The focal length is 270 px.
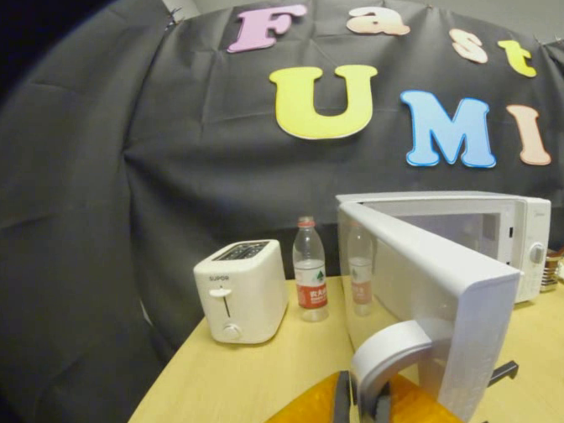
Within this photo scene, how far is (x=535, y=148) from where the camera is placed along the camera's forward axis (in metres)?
0.697

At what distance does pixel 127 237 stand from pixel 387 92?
3.200 ft

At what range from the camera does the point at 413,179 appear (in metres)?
0.770

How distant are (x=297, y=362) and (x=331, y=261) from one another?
436 mm

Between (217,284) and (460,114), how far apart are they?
957mm

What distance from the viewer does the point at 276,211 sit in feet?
2.573

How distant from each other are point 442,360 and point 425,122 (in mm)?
890

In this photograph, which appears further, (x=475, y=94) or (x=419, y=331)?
(x=475, y=94)

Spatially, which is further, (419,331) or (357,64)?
(357,64)

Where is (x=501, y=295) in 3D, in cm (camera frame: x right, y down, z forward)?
(9.0, 3.8, 7.9)

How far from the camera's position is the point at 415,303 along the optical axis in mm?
119

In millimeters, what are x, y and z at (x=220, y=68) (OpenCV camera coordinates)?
(-260, -581, 821)

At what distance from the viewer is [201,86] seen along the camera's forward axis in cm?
81.8

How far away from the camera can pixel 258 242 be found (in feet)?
2.059

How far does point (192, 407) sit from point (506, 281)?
42.0 centimetres

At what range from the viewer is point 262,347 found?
439mm

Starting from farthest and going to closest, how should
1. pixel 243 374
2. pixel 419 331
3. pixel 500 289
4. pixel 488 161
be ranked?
1. pixel 488 161
2. pixel 243 374
3. pixel 419 331
4. pixel 500 289

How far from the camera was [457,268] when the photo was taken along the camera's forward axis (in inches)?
3.69

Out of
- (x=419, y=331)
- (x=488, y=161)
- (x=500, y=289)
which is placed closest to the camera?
(x=500, y=289)

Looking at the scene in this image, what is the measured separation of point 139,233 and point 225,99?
551 millimetres

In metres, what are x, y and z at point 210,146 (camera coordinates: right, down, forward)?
(-0.231, -0.230, 0.797)

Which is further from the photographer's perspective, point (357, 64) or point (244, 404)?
point (357, 64)

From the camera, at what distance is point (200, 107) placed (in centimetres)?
80.9
